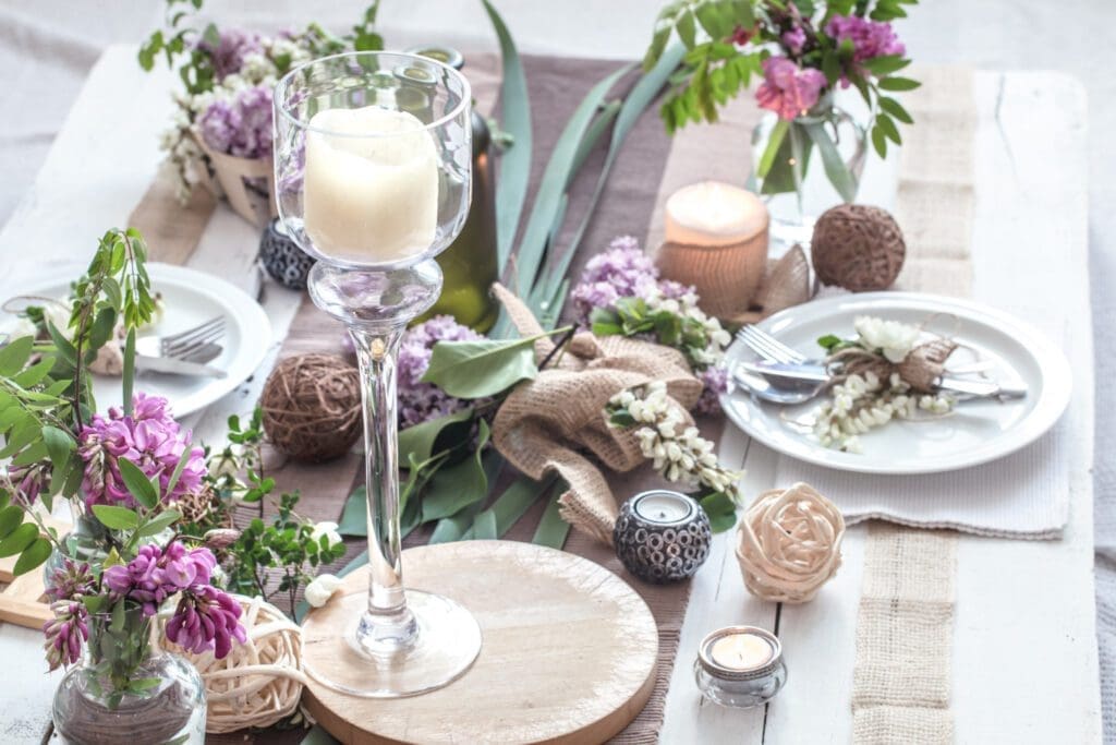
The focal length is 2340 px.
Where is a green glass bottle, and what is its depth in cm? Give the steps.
Pixel: (474, 233)
Endpoints: (459, 52), (476, 329)
Apparent size = √((476 - 459)² + (329 - 52)²) = 278 px
Physical size ≈ 21.8 cm
Depth = focal length · physical size / apparent size = 2340 · 21.8 / 278 = 183.5 cm
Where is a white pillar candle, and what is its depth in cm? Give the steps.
Pixel: (370, 184)
Endpoints: (359, 108), (381, 263)
Apparent size = √((381 - 359)² + (263 - 108)²) = 157 px
Physical size ≈ 8.9 cm
Depth = focal length · physical size / apparent size = 2340 · 8.9 / 157 = 132.6 cm
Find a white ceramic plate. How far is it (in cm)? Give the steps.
Pixel: (912, 436)
Endpoints: (722, 397), (1069, 386)
Apparent size = √((1069 - 722)² + (397 - 386)²) = 347 px
Physical size ≈ 25.8 cm
Depth = focal length · physical size / apparent size = 2340 · 25.8 / 347 = 174.0 cm
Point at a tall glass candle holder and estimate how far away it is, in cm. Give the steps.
Pixel: (377, 284)
Endpoints: (368, 56), (390, 695)
Apparent size = √((390 - 368)² + (695 - 56)²) = 639 px
Physical size ≈ 37.8 cm
Depth = focal length · physical size / apparent size = 2340 · 37.8 / 639 = 138.4 cm
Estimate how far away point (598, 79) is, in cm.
225.6
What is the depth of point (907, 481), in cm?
167.4
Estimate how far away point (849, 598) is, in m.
1.586
